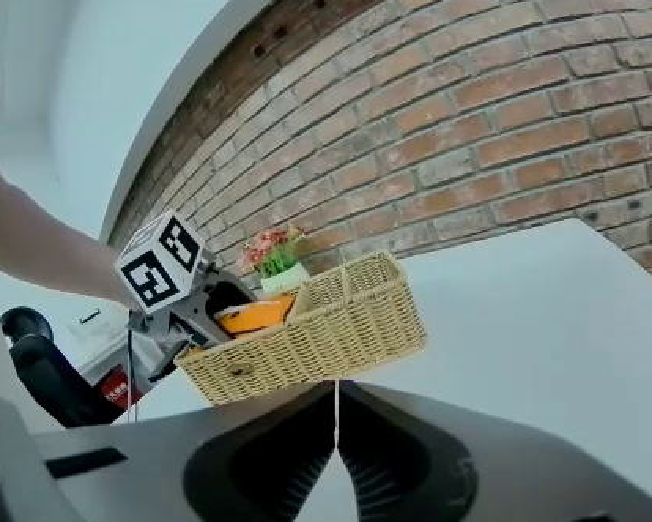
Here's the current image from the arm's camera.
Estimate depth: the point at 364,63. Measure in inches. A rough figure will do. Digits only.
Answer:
16
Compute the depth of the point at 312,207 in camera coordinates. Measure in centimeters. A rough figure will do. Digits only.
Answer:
61
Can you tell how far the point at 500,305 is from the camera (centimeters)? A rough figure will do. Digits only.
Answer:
24
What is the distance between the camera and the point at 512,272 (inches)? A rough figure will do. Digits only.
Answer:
11
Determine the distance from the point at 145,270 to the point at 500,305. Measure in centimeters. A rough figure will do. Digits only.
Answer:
39
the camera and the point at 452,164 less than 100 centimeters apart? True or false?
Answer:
true
